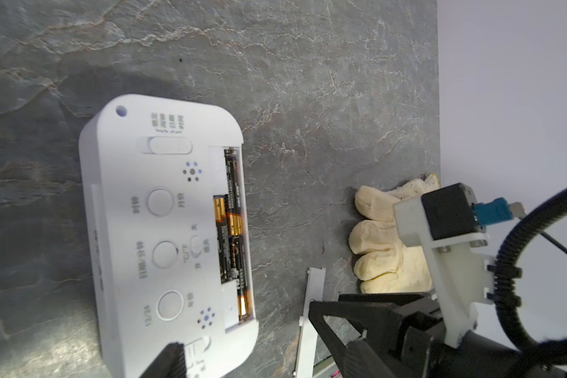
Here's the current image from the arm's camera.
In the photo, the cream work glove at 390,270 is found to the right of the gripper.
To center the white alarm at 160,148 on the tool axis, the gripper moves 4 centimeters to the left and 5 centimeters up.
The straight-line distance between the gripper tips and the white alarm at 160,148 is 9 centimeters.
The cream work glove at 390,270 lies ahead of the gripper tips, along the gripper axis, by 22 centimeters.
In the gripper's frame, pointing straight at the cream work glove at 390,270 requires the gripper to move down.
